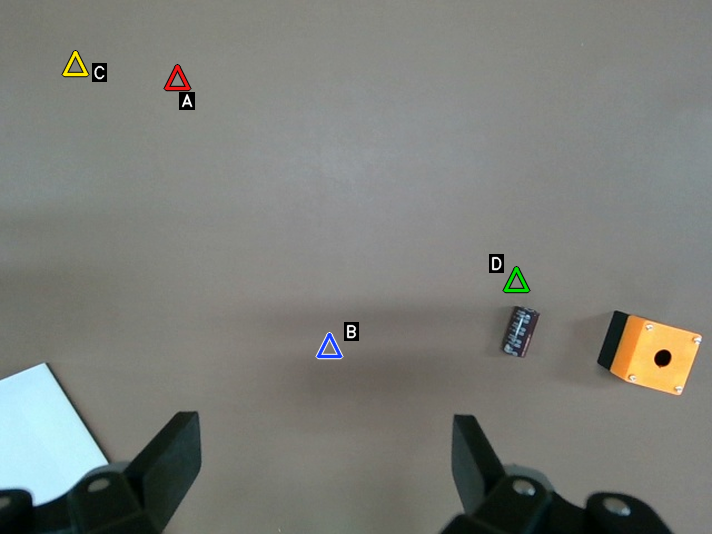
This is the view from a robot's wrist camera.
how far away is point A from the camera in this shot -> 54.2 centimeters.
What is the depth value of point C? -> 54.2 centimeters.
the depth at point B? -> 57.9 centimeters.
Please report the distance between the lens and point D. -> 56.7 centimeters.
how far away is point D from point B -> 26.3 centimeters.
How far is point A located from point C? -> 13.1 centimeters.
